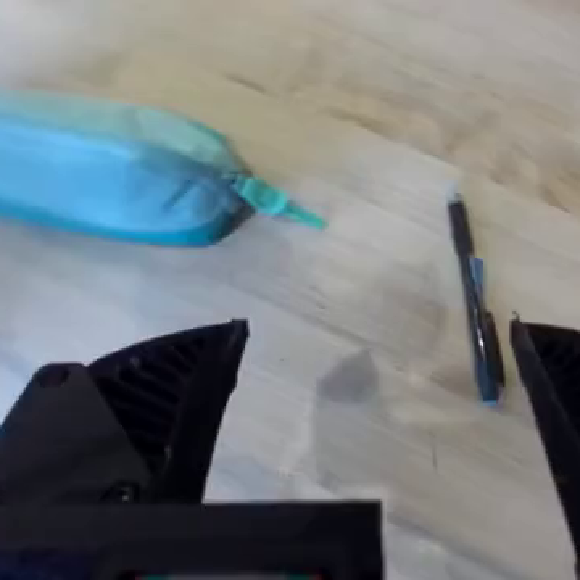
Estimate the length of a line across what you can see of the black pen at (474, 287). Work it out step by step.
True span ≈ 13.4 cm
Edge pixels: (460, 198), (494, 404)
Span in pixels = sqrt((494 - 460)^2 + (404 - 198)^2) = 209 px
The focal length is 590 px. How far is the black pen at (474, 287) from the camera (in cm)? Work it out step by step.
Depth = focal length * true span / span in pixels = 590 * 13.4 / 209 = 37.8 cm
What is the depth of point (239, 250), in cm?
39.8
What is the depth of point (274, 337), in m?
0.389
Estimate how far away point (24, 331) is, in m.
0.401
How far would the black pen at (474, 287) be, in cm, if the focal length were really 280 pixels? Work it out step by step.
Depth = focal length * true span / span in pixels = 280 * 13.4 / 209 = 18.0 cm
